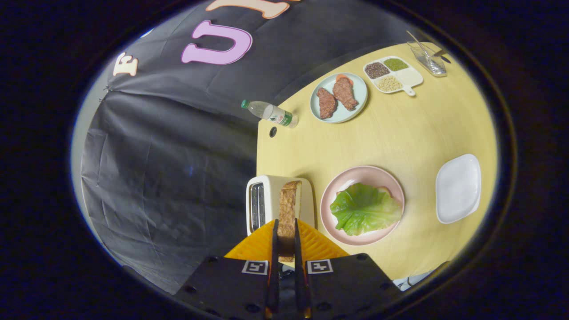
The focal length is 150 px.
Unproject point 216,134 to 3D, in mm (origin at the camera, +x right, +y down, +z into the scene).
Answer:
(-452, -230, 822)

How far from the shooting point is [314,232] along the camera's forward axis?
11.4cm

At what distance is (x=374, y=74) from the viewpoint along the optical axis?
0.293 metres

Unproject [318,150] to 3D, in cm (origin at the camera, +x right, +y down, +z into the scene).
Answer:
(9.5, -5.7, 44.6)

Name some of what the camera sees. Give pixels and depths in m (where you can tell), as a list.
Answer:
- toaster (262,202)
- lettuce leaf (362,207): 0.269 m
- toast slice (287,209): 0.129 m

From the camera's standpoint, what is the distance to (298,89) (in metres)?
0.687

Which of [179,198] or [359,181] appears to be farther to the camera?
[179,198]

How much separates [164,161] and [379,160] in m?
0.973

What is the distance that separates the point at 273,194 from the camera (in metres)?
0.316

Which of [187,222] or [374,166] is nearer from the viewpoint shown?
[374,166]

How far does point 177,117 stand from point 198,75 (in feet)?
1.117

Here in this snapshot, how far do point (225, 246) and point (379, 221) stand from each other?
2.887ft

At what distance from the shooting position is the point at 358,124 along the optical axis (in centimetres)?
35.2

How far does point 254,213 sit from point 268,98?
70.3 cm

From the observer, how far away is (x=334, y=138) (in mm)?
408

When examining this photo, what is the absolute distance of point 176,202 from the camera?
615 mm

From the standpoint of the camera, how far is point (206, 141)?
78.3 centimetres

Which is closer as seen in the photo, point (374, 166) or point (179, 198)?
point (374, 166)
